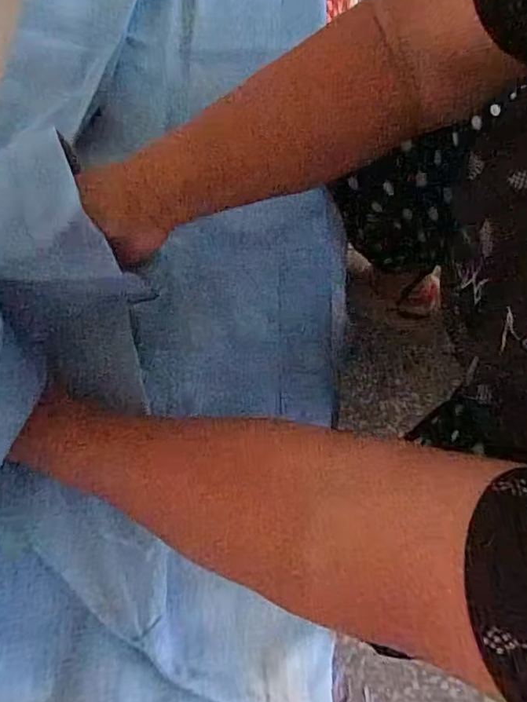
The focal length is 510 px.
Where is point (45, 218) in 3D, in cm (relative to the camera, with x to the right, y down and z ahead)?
(-11.0, -7.0, 25.0)

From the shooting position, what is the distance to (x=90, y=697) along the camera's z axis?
0.36m

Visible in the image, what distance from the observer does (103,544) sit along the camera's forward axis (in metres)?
0.37

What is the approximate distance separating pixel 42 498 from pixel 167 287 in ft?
0.54

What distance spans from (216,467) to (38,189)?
17.9 cm

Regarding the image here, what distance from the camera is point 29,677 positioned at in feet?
1.18

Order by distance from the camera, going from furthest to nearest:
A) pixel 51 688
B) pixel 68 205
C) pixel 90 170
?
pixel 51 688 > pixel 90 170 > pixel 68 205

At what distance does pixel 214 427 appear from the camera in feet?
1.09

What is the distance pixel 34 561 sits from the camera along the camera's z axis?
1.198 feet

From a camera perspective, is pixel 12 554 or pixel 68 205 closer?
pixel 68 205

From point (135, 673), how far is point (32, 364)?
199mm

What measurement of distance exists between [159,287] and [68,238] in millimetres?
135

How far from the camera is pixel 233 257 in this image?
41.4 cm

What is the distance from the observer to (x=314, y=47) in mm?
280

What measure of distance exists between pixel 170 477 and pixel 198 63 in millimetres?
363

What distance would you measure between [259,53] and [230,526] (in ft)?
1.33

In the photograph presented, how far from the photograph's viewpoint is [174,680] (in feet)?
1.18

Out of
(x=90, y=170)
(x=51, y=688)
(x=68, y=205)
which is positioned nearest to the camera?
(x=68, y=205)

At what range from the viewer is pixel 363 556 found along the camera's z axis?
10.63 inches

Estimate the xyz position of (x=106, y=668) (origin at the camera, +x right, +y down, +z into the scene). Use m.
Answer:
(-0.096, 0.185, 0.358)

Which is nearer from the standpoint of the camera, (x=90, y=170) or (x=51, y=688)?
(x=90, y=170)

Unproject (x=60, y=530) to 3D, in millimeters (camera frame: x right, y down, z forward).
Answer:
(-135, 111, 369)

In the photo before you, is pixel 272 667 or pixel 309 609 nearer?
pixel 309 609
